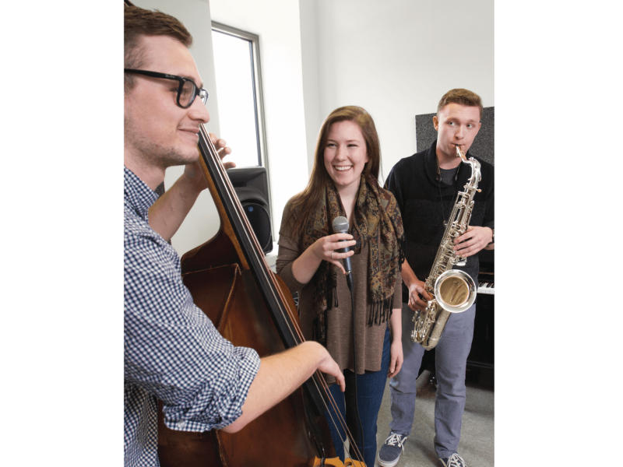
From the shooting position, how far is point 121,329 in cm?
47

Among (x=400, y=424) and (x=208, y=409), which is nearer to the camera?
(x=208, y=409)

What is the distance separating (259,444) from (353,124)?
2.60 ft

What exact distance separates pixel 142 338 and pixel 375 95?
0.85 meters

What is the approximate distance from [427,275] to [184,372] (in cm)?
85

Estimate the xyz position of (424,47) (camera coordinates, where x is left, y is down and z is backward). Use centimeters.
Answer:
(-31, -51, -98)

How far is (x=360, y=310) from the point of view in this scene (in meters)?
0.98

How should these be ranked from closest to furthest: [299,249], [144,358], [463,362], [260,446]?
[144,358] → [260,446] → [299,249] → [463,362]

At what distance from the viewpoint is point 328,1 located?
0.99 metres

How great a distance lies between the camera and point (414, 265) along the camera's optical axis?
3.66 ft

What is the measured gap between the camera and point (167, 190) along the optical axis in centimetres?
71

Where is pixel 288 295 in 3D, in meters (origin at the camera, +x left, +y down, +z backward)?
(0.06, 0.16, -0.90)

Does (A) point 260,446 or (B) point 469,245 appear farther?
(B) point 469,245

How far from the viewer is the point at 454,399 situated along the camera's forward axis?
1152 millimetres

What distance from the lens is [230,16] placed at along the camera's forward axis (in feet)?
2.80

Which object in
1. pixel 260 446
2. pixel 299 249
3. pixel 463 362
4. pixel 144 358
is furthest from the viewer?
pixel 463 362

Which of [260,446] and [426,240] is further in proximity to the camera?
[426,240]

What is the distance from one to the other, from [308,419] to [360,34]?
1.04m

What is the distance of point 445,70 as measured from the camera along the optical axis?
0.99m

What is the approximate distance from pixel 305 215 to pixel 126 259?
53 cm

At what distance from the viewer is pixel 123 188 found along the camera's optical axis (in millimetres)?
518

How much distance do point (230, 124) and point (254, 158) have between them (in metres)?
0.11

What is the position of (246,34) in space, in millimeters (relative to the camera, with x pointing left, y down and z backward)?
(161, -493, -875)
